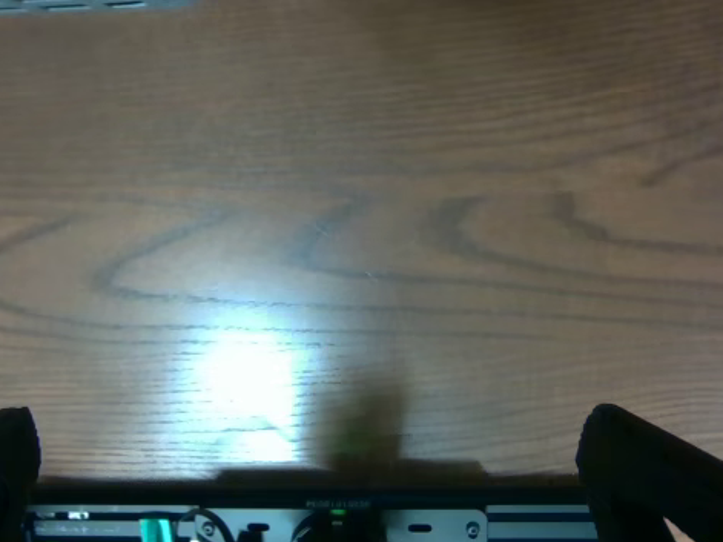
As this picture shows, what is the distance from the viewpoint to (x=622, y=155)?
322mm

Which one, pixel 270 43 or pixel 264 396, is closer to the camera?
pixel 270 43

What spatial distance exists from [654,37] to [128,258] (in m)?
0.357

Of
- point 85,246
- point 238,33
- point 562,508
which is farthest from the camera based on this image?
point 562,508

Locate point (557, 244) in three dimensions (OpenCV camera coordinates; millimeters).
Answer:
(124, -17, 332)

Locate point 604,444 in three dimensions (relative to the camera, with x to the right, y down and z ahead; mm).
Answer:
(41, 30, 90)

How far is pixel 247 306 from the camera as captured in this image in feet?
1.103

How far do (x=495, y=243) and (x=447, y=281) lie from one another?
0.039m

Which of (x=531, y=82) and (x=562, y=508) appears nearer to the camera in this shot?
(x=531, y=82)

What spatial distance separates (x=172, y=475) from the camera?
361 mm

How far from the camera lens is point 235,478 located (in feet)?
1.188

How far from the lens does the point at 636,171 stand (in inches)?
12.74

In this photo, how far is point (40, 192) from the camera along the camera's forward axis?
318mm

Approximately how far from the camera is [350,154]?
0.318 meters

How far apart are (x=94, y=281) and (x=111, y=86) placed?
132 mm

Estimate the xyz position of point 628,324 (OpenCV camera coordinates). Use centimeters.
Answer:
(17.3, 3.5, 34.3)

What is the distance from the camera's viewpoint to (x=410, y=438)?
14.06 inches

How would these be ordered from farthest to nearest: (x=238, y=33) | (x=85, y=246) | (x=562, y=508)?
1. (x=562, y=508)
2. (x=85, y=246)
3. (x=238, y=33)

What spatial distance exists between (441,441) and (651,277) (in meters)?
0.175

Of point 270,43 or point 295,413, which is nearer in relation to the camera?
point 270,43

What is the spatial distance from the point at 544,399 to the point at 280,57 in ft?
0.936

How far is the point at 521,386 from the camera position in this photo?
35.0 centimetres

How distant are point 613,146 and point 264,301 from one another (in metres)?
0.241
